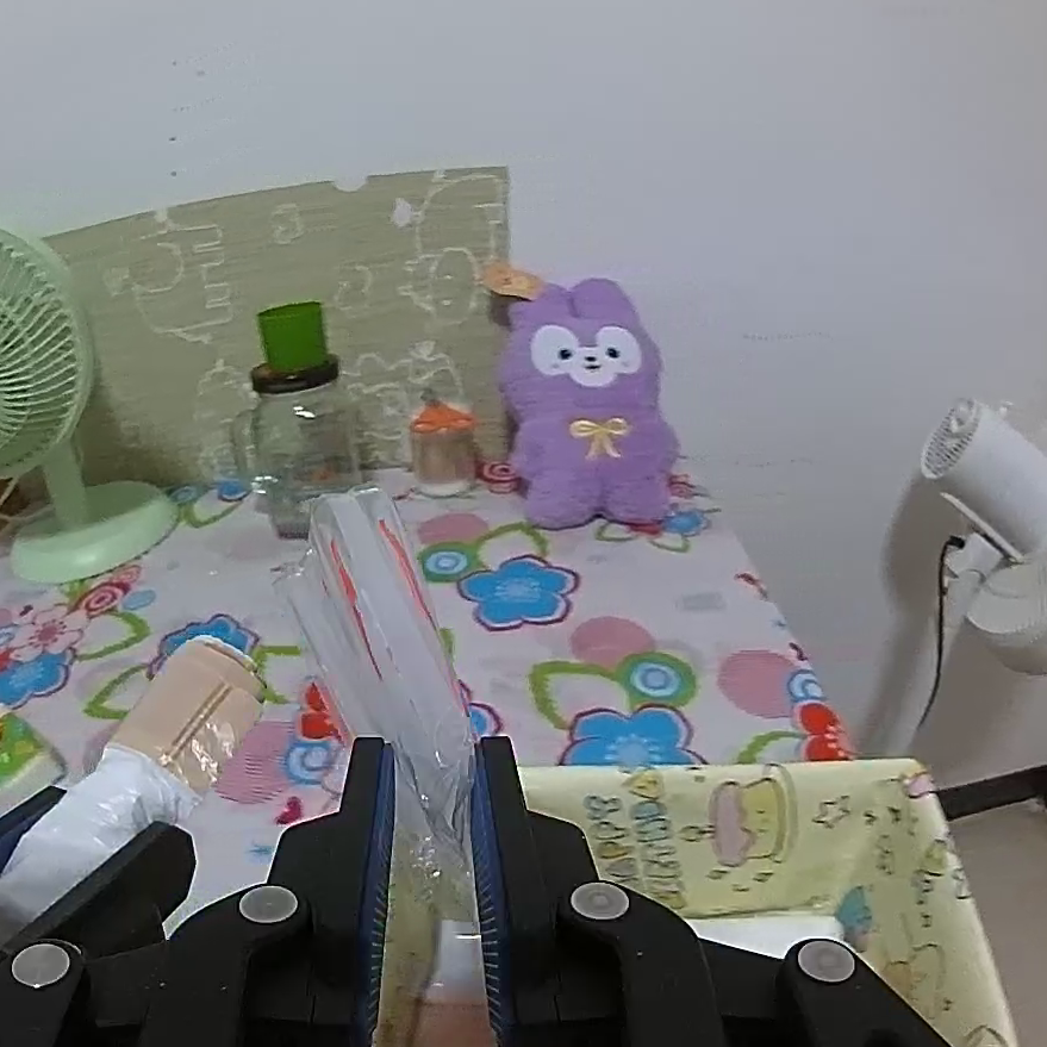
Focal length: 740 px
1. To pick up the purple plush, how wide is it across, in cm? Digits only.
12.0
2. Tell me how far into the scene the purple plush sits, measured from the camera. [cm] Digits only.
55.5
